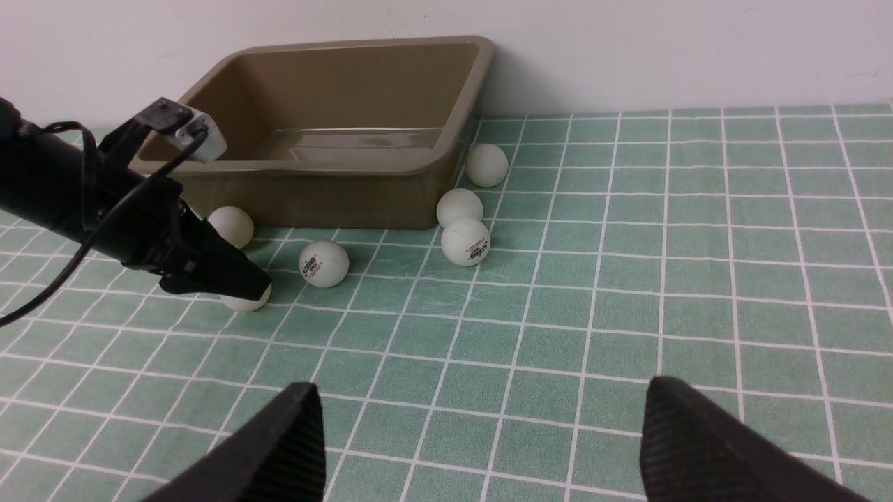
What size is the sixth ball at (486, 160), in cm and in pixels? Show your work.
Actual size ≈ 4.0 cm
Endpoints: (486, 143), (486, 187)
Apparent size = 187 - 143 = 44 px
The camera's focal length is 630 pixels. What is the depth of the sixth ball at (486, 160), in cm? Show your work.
Distance = focal length * actual size / apparent size = 630 * 4.0 / 44 = 57.3 cm
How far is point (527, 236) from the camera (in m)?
0.541
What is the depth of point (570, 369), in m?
0.436
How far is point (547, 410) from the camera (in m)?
0.416
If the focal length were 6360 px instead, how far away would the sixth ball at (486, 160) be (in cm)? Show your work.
Distance = focal length * actual size / apparent size = 6360 * 4.0 / 44 = 578.2 cm
